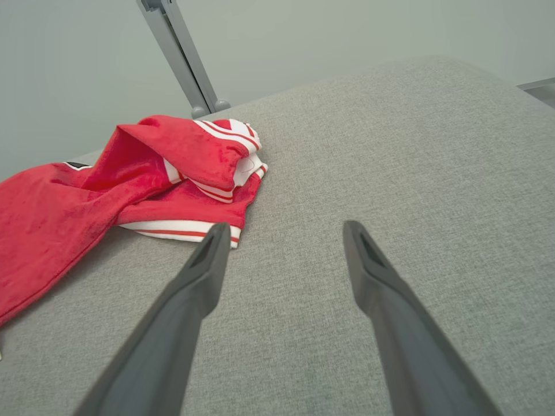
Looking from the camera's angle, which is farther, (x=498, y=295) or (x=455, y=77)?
(x=455, y=77)

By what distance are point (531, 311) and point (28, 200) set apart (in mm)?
403

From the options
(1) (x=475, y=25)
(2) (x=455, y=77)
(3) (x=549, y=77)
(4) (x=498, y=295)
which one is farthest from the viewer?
(3) (x=549, y=77)

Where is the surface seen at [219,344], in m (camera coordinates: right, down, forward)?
(-0.038, 0.091, 0.190)

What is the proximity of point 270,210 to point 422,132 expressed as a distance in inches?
6.65

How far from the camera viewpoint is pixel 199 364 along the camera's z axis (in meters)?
0.185

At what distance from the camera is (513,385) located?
14.5cm

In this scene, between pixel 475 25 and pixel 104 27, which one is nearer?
pixel 104 27

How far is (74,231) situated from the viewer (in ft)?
0.798

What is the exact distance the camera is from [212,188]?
0.247m

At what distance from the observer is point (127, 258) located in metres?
0.254

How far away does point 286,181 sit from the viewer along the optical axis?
0.273m

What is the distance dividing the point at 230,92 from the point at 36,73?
1.508 feet

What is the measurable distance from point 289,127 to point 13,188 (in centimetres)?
29.2

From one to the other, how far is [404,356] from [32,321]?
300 mm

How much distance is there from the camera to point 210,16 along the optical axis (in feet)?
2.006

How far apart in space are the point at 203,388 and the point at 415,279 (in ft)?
0.499

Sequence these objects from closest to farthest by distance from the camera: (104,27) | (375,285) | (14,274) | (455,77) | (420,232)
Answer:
(375,285), (420,232), (14,274), (455,77), (104,27)

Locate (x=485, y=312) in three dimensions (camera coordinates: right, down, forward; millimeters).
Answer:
(125, 63, 168)

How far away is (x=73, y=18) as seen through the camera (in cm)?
58.4

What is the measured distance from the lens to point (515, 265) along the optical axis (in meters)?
0.180

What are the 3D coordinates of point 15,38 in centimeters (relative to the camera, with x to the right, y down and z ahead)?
(-57.8, -37.5, 59.2)

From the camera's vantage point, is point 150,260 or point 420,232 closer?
point 420,232
